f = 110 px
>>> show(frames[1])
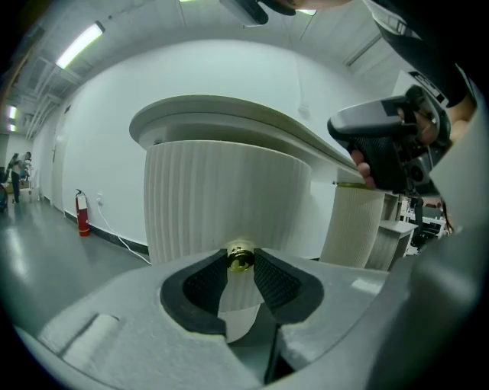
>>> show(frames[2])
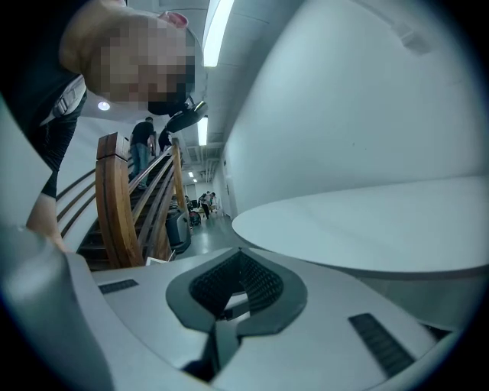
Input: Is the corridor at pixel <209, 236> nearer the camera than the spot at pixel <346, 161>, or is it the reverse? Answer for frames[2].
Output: The spot at pixel <346, 161>.
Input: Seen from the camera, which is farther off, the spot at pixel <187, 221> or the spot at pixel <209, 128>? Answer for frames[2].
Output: The spot at pixel <209, 128>.
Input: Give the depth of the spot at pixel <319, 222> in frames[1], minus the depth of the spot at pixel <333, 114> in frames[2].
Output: 38.2 cm.
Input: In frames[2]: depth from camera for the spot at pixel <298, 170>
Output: 85.2 cm.
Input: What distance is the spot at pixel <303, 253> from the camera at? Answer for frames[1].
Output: 87.4 cm.
